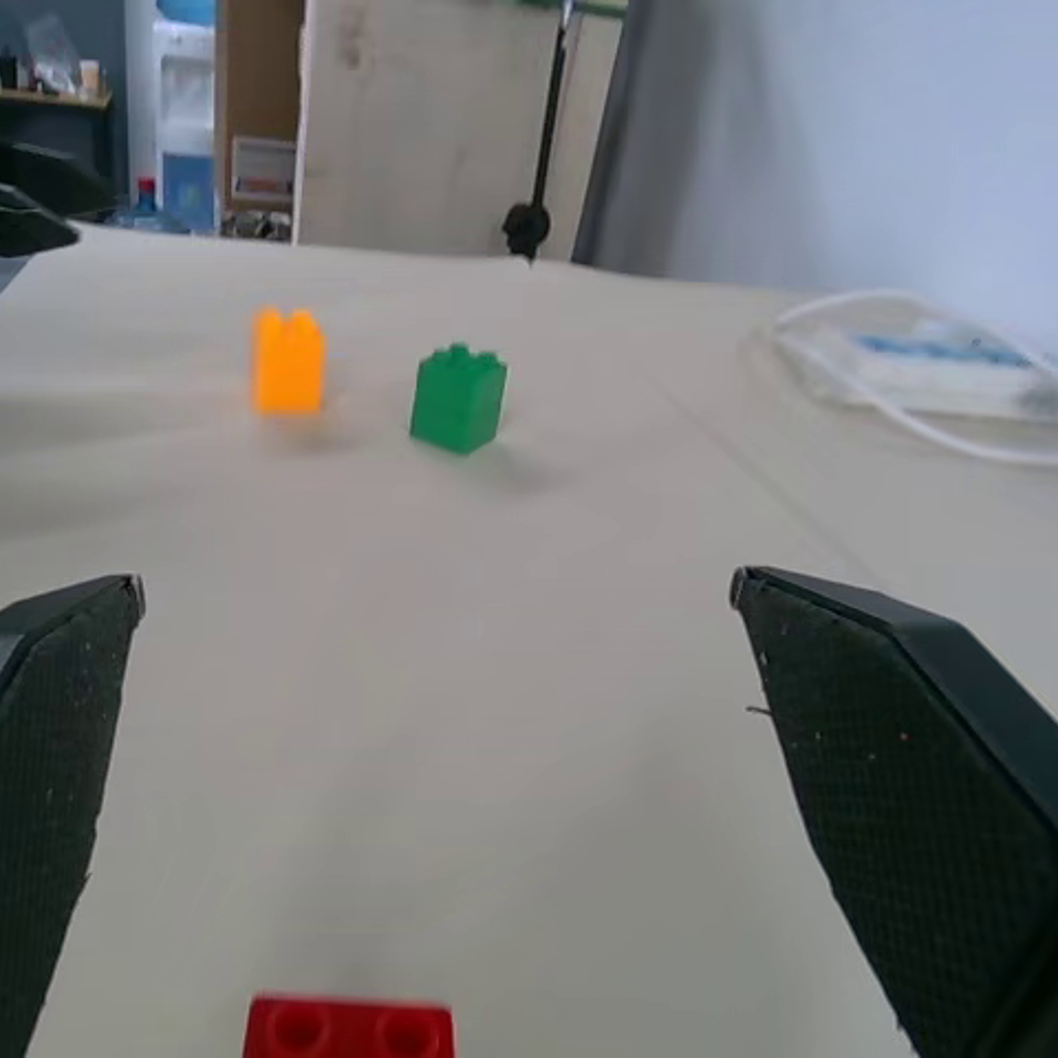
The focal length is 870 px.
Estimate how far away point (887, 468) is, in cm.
45.4
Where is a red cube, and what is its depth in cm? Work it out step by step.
Position in the image: (292, 1026)
Endpoints: (247, 1027), (452, 1027)
Apparent span = 452 − 247 = 205 px
True span ≈ 3.1 cm
Distance = focal length × true span ÷ apparent span = 870 × 3.1 ÷ 205 = 13.2 cm
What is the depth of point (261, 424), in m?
0.408
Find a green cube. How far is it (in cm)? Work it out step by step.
Position in the image: (457, 402)
Endpoints: (449, 451), (467, 347)
Apparent span = √((467 − 449)² + (451 − 347)²) = 106 px
True span ≈ 5.0 cm
Distance = focal length × true span ÷ apparent span = 870 × 5.0 ÷ 106 = 41.0 cm
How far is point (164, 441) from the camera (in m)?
0.379
